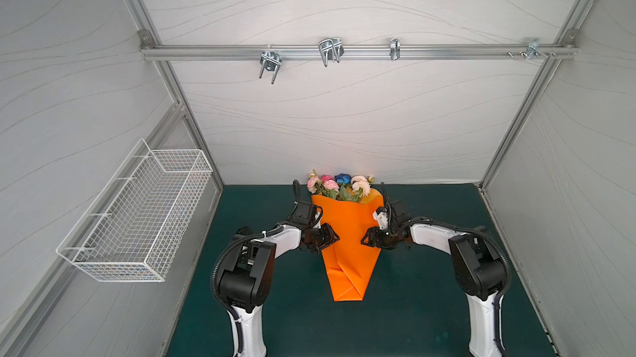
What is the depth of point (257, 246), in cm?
58.1
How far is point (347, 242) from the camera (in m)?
1.033
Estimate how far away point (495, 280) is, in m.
0.573
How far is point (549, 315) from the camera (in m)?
0.921
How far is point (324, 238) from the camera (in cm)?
90.6
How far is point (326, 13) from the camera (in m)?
0.769
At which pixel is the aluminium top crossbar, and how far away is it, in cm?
(150, 52), 79.1 cm
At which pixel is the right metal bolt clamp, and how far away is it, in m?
(532, 48), 0.784 m
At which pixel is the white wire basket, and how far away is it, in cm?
(135, 229), 69.6 cm
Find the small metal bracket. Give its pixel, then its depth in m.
(394, 51), 0.801 m
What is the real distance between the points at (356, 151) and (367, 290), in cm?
56.0
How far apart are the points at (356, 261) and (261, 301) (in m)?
0.492
